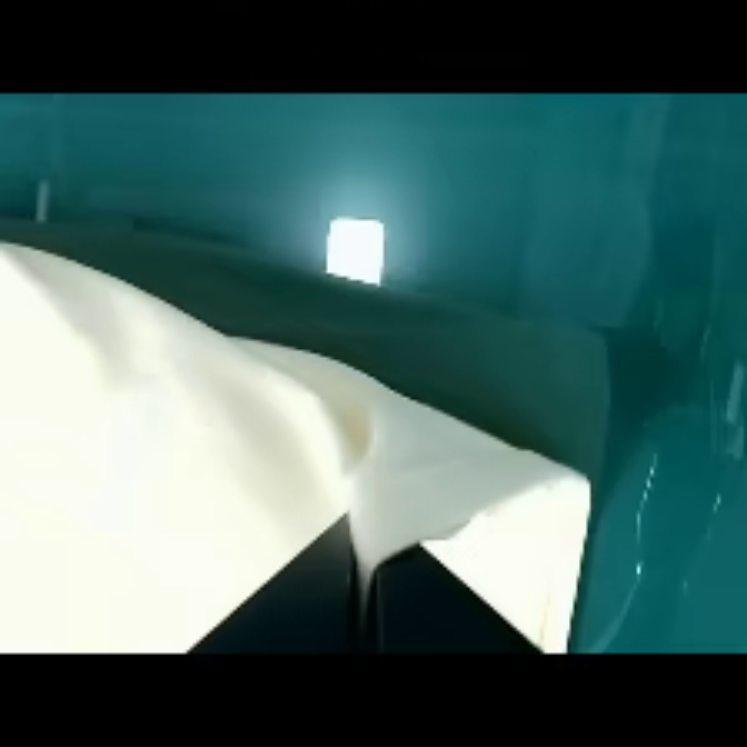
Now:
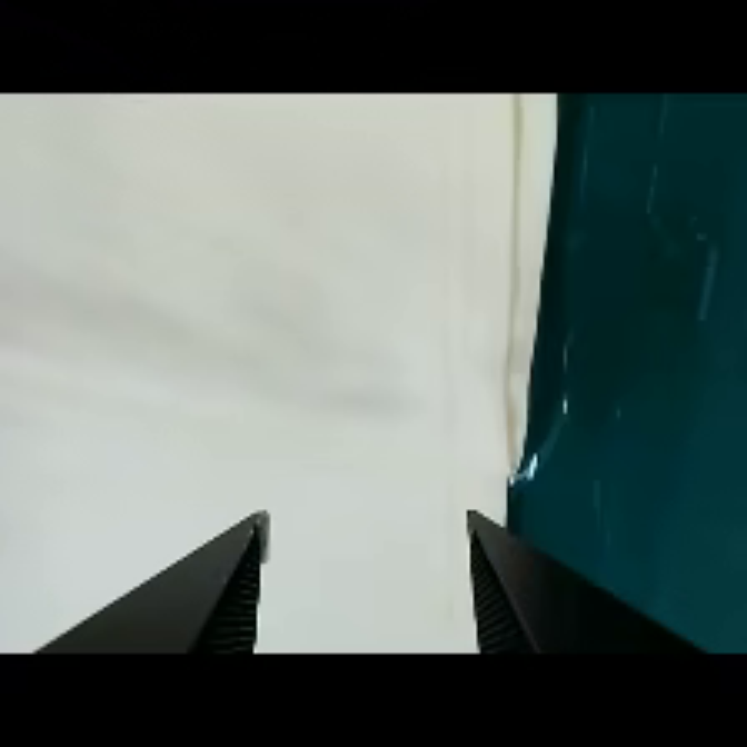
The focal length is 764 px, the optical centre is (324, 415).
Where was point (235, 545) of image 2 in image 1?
on the gripper
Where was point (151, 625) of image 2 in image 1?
on the gripper
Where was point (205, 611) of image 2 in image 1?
on the gripper
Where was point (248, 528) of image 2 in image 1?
on the gripper
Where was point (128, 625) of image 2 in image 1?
on the gripper
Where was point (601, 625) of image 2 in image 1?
on the gripper
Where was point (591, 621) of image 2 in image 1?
on the gripper
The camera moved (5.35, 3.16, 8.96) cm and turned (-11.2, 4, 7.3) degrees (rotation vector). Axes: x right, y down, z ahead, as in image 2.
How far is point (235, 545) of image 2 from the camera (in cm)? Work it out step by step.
In image 1: it moves with the camera, so can't triangulate
Depth by eye ≈ 14.6 cm
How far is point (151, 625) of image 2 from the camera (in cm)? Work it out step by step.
In image 1: it moves with the camera, so can't triangulate
Depth by eye ≈ 11.1 cm
